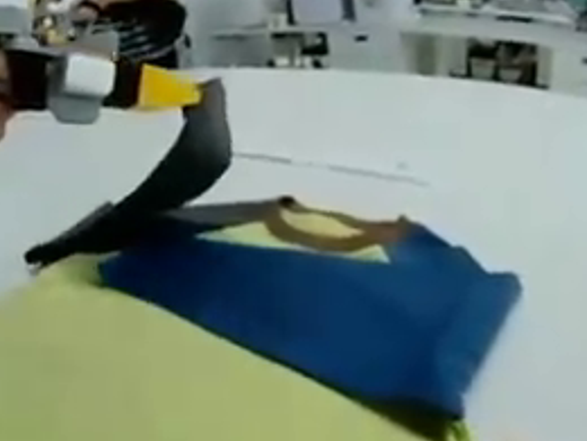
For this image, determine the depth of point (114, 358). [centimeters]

26.9

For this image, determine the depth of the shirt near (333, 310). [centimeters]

30.6

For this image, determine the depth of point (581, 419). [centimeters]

20.9

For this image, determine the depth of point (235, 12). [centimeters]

286.8

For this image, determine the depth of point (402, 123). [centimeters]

69.8

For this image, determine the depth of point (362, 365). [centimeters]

26.1

